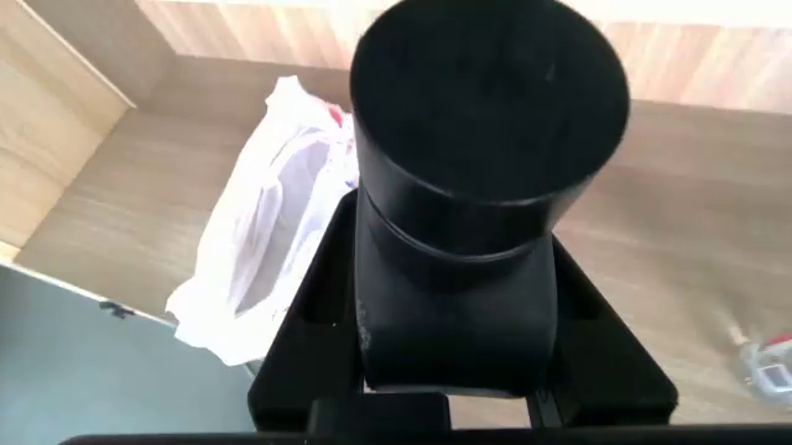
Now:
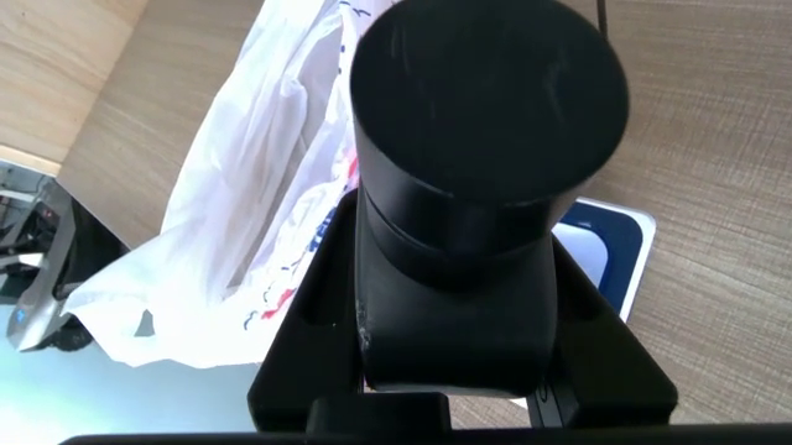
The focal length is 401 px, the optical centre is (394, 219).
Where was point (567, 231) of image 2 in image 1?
hidden
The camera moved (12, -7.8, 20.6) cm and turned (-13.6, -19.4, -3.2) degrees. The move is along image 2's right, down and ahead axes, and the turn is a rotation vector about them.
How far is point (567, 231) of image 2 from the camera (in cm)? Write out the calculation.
Match in image 1: hidden, so can't triangulate
Depth by eye ≈ 22.9 cm
